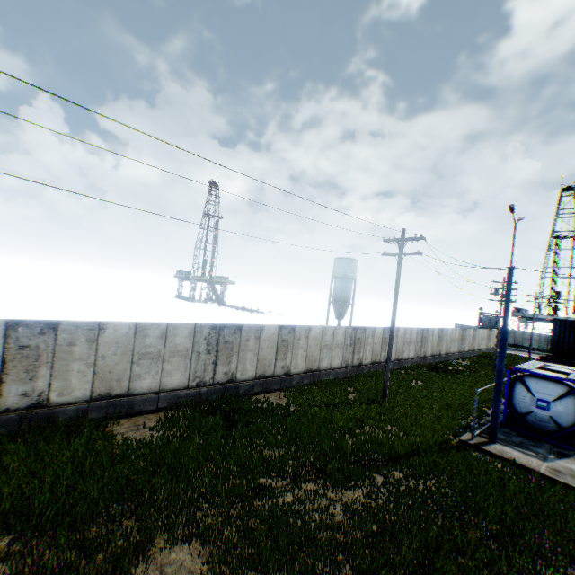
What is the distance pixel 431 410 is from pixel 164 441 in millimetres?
13504

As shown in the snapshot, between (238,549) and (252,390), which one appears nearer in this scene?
(238,549)

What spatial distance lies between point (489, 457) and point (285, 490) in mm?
8221

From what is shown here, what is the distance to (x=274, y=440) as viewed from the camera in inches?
408

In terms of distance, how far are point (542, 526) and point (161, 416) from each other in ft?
42.2

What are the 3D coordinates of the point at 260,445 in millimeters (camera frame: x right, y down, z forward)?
(-952, 5664, 10328)

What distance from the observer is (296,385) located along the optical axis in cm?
1728

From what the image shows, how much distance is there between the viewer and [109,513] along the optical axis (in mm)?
6480

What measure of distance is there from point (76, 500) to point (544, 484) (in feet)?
46.3

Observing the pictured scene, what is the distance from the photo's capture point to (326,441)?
10344 mm

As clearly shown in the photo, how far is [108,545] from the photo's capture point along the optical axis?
585 cm

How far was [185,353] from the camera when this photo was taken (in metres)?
12.8

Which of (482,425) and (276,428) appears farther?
(482,425)

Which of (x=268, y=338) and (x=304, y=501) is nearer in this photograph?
(x=304, y=501)

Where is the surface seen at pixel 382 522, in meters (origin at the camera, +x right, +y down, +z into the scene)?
(2.41, 5.99, 7.32)

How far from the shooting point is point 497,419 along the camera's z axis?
1258cm

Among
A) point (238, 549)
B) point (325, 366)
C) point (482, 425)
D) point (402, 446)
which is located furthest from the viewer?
point (325, 366)

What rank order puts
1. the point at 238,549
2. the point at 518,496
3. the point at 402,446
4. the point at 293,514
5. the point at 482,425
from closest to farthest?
the point at 238,549 → the point at 293,514 → the point at 518,496 → the point at 402,446 → the point at 482,425

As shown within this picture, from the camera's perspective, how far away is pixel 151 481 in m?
7.51

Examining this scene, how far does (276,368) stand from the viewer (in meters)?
16.2

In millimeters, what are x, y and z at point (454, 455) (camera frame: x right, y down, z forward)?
(6413, 6482, 11062)

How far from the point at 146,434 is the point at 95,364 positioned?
10.4ft

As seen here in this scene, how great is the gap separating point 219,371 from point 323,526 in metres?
8.26
